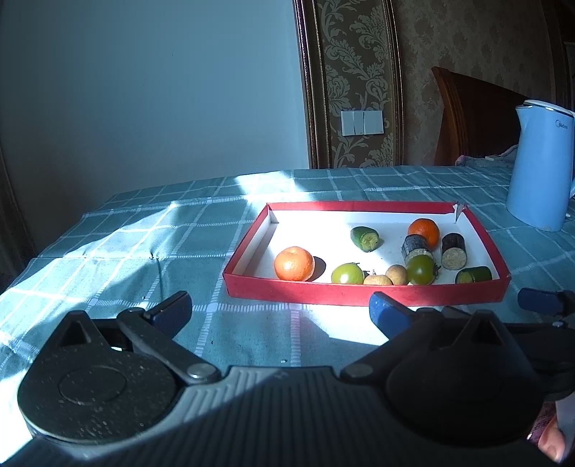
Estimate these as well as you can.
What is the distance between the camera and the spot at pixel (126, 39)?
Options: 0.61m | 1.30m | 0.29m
0.61m
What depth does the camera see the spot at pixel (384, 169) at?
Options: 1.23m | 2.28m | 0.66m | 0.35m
0.66m
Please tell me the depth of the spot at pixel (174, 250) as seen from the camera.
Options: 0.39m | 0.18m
0.39m
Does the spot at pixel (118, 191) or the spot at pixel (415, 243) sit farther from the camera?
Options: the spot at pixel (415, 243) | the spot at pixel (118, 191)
the spot at pixel (118, 191)
